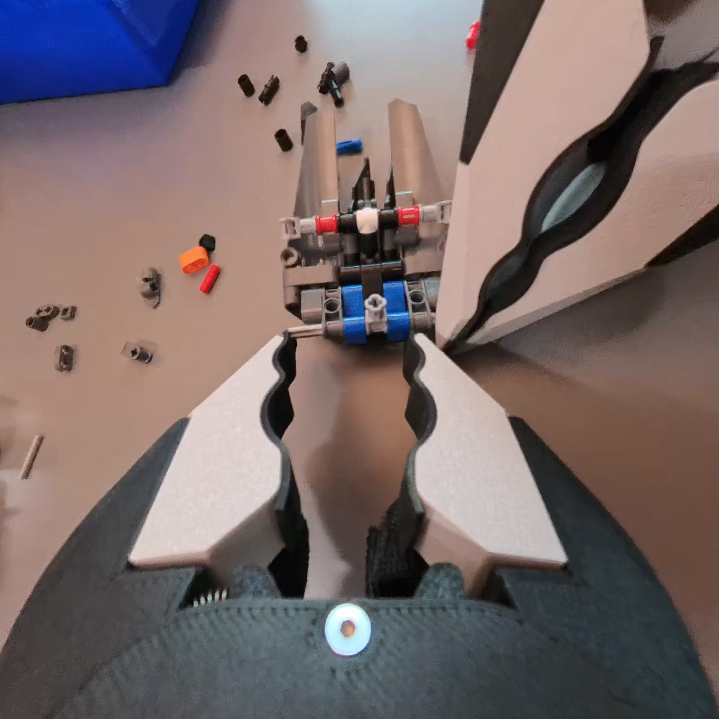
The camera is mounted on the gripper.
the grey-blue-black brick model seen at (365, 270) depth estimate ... 142 mm
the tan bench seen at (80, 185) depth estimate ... 248 mm
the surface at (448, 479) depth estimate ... 75 mm
